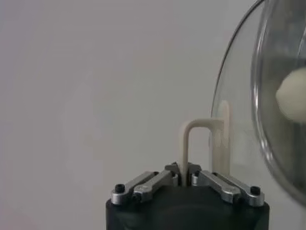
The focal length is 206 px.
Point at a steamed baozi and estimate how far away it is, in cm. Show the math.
Pixel: (302, 94)
Edges: (302, 68), (302, 122)
Size in the image = 122 - 68 = 54 px
True size ≈ 7.9 cm
Distance from the camera = focal length × true size / size in the image = 206 × 7.9 / 54 = 30.1 cm
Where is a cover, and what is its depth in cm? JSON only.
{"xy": [242, 94], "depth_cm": 51.2}
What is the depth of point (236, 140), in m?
0.514
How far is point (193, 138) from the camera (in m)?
0.512
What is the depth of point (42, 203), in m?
0.509
